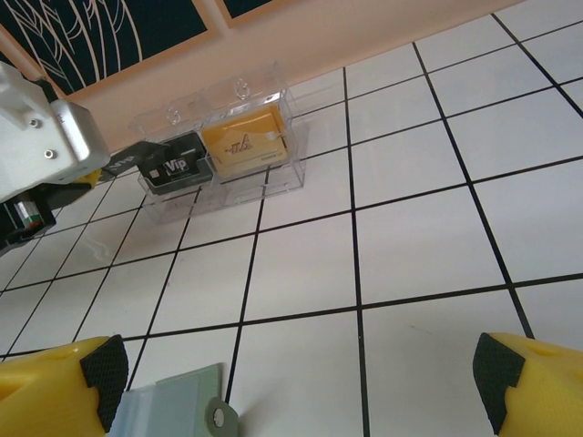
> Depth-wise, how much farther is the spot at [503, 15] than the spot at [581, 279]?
approximately 23.3 centimetres
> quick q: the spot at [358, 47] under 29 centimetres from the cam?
no
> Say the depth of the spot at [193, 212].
approximately 43.1 centimetres
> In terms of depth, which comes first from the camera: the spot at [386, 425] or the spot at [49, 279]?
the spot at [386, 425]
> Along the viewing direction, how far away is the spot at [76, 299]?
approximately 41.3 centimetres
